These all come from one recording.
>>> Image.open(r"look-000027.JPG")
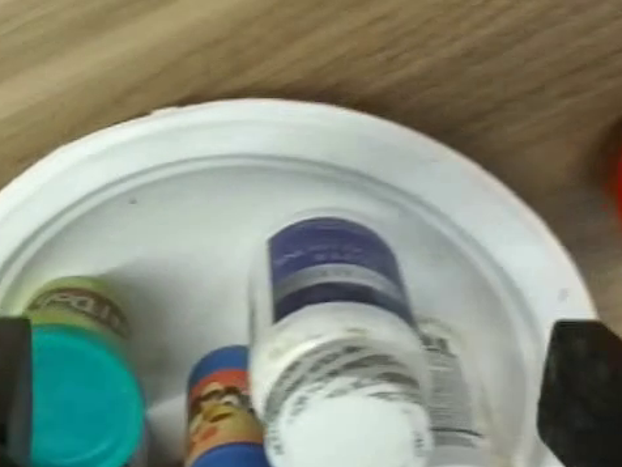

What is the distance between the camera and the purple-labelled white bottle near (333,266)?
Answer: 10.5 in
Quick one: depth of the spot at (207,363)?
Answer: 12.5 in
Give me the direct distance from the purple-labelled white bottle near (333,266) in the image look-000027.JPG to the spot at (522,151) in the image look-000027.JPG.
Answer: 2.8 in
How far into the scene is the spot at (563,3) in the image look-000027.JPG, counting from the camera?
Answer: 11.1 in
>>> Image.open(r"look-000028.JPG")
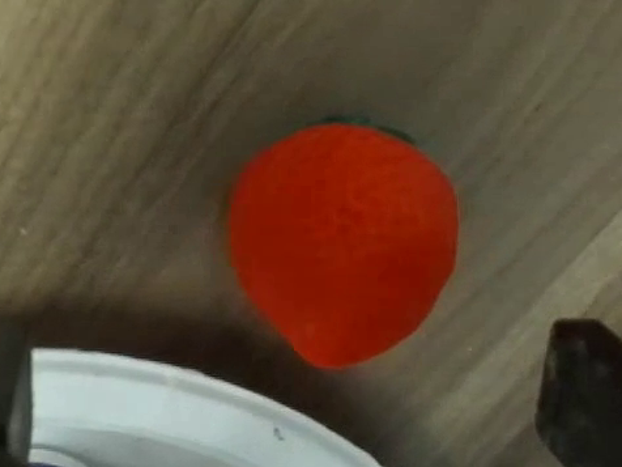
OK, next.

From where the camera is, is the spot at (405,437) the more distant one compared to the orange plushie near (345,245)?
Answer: yep
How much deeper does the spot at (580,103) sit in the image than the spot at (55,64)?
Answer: 1.2 in
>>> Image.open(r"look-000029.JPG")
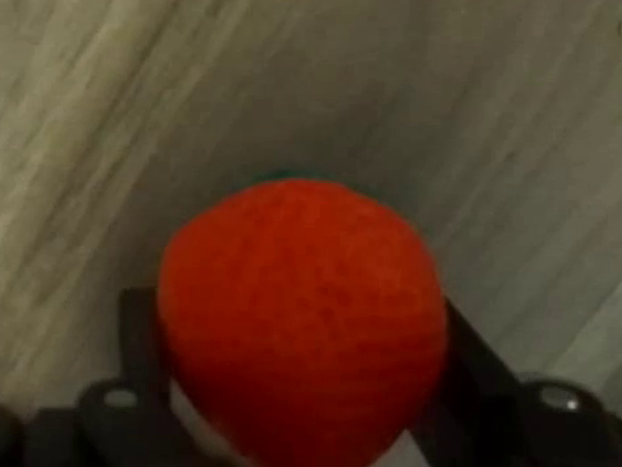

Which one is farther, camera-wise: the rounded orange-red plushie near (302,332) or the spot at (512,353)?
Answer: the spot at (512,353)
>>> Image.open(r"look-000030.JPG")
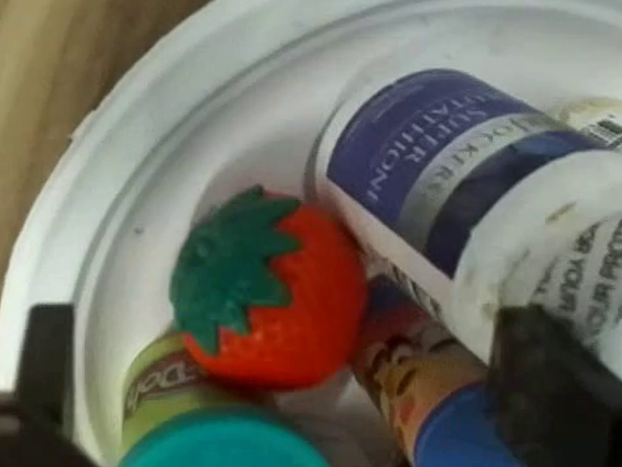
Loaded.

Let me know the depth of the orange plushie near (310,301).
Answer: 8.2 in
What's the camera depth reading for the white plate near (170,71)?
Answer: 7.8 in
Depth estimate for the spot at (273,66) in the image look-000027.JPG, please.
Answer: 11.1 in
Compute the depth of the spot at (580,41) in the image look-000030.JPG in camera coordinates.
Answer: 9.3 in
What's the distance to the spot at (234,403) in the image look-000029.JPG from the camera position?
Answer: 5.7 in
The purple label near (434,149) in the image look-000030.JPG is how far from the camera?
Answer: 7.6 in
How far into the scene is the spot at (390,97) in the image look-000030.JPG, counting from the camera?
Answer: 8.4 in
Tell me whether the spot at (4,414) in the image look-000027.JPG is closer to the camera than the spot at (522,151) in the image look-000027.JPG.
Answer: yep
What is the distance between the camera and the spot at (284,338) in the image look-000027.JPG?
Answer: 9.7 in
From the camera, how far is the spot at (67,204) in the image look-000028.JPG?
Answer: 7.9 in
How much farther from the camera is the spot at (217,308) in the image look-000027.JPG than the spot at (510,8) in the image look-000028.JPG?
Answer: 4.2 in
